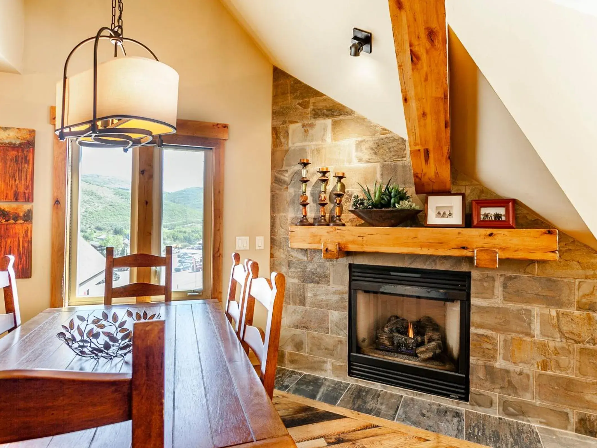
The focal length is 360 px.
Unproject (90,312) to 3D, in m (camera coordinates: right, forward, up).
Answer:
(-1.14, 1.94, -0.48)

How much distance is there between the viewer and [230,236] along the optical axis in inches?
113

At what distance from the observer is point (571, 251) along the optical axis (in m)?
2.09

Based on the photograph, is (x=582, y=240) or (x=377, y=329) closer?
(x=582, y=240)

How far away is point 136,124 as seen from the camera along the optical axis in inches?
59.4

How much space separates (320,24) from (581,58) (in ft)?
4.54

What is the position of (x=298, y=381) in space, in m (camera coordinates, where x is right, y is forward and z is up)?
(0.00, 2.67, -1.18)

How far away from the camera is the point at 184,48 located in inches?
109

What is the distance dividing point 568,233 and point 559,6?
1.42m

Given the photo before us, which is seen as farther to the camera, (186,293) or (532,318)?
(186,293)

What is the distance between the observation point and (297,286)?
287cm

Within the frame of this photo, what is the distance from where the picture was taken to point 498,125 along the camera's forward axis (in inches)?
74.7

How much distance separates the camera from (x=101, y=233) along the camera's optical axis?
2626 mm

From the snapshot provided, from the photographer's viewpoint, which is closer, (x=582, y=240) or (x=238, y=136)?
(x=582, y=240)

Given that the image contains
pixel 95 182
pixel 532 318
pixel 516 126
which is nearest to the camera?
pixel 516 126

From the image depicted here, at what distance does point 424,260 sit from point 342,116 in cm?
123

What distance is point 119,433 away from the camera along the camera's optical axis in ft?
2.79

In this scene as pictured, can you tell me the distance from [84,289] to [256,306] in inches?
50.6

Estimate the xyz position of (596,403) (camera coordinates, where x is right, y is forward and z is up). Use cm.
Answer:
(169, 203, -101)

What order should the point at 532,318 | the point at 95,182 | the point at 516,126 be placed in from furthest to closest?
the point at 95,182 → the point at 532,318 → the point at 516,126

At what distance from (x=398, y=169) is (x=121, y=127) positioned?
1.81m

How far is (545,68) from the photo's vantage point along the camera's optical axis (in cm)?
136

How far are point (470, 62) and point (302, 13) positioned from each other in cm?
104
